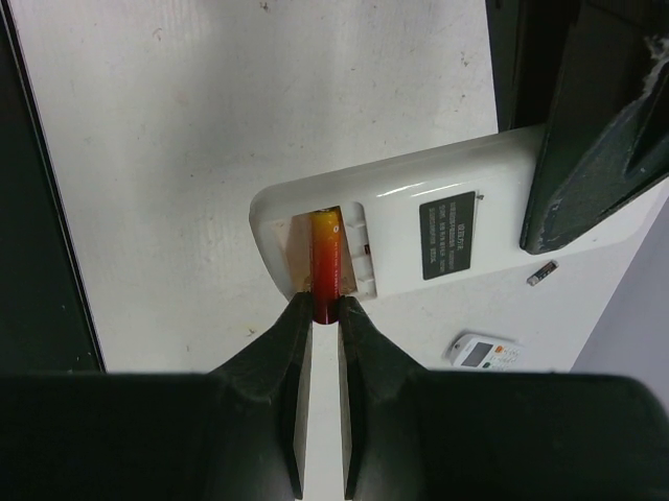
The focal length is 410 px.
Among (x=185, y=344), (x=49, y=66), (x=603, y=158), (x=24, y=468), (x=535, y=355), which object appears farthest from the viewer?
(x=535, y=355)

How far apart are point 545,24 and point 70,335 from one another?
0.30 metres

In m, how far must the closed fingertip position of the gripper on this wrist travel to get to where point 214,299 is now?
0.17

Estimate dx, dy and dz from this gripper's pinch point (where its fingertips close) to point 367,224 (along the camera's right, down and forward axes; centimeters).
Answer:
(1.3, -2.6, -2.8)

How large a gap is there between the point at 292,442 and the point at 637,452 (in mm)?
44

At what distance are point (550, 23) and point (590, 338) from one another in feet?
2.57

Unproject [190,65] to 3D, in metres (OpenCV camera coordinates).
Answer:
(-0.075, -0.098, 0.217)

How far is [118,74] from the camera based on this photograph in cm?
20.5

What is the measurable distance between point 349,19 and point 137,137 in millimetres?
141

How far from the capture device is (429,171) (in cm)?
11.5

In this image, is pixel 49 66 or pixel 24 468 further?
pixel 49 66

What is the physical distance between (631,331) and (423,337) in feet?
1.47

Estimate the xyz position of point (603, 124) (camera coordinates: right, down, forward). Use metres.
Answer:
(0.060, -0.027, 0.089)

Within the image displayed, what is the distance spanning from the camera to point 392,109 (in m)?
0.29

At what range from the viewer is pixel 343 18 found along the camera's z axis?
241 millimetres

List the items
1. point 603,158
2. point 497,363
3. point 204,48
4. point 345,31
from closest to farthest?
point 603,158 < point 204,48 < point 345,31 < point 497,363

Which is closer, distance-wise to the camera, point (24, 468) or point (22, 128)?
point (24, 468)

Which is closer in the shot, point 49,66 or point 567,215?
point 567,215

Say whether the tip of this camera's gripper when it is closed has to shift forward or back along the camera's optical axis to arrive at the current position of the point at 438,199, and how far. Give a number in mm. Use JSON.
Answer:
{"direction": "back", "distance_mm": 30}

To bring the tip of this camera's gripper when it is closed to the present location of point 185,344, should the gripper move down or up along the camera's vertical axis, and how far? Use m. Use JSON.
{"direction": "down", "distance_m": 0.054}

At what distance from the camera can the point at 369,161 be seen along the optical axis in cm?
30.2

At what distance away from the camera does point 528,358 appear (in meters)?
0.62

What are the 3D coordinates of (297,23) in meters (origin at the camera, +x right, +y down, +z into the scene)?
(-0.020, -0.128, 0.231)

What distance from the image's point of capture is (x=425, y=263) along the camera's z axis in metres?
0.14

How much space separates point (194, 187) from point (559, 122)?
20.7 cm

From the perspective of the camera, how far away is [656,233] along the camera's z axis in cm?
61.2

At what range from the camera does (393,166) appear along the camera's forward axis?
11.8 centimetres
